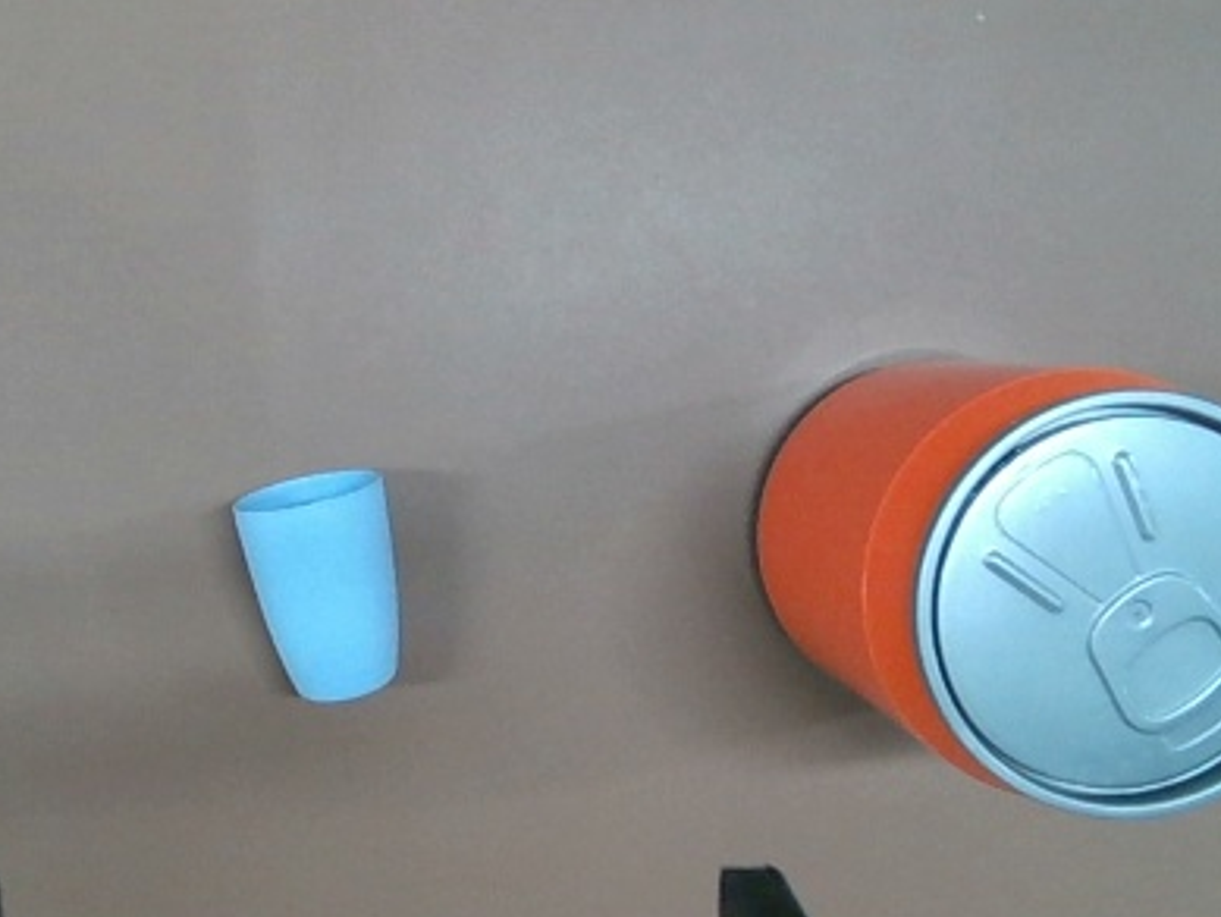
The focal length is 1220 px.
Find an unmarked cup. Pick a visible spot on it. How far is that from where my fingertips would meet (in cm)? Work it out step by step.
Where the fingertips would meet: at (364, 890), depth ~ 16.4 cm
Unmarked cup: at (315, 535), depth ~ 60.2 cm
Ahead = object depth - fingertip depth = 60.2 - 16.4 = 43.8 cm
Right of the fingertips ~ -5.3 cm
Down from the fingertips ~ -1.6 cm
Straight-line distance = sqrt(ahead**2 + right**2 + down**2) = sqrt(43.8**2 + (-5.3)**2 + (-1.6)**2) = 44.1 cm
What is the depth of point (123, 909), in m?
0.682
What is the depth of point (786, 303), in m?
0.645
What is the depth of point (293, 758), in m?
0.673
